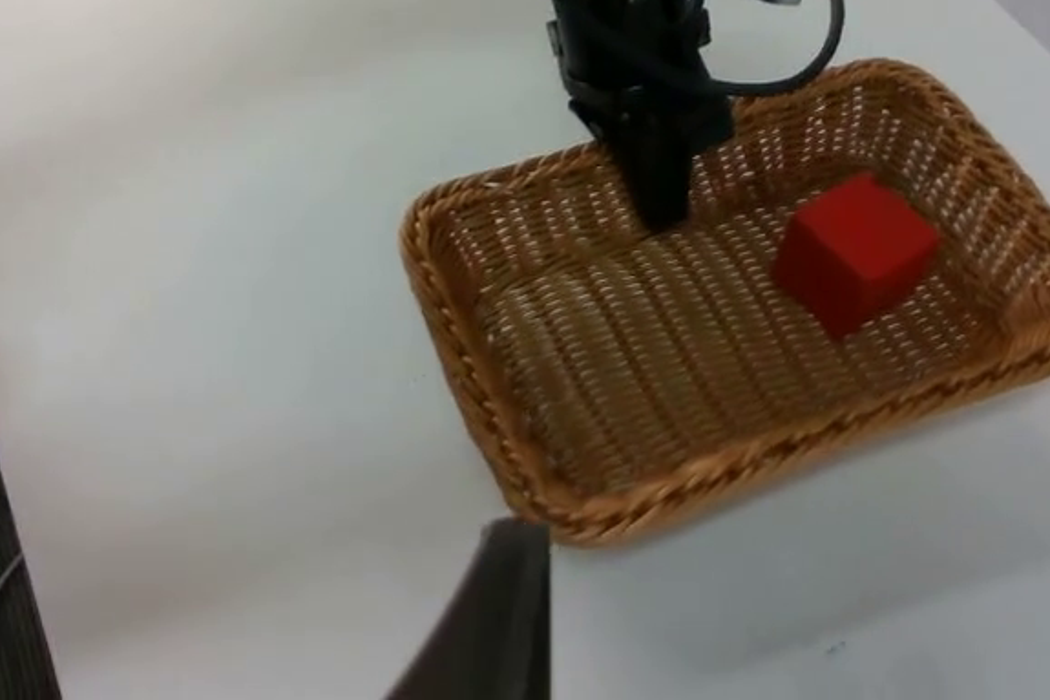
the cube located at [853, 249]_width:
74mm
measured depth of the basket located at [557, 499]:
464mm
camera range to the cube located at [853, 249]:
557mm
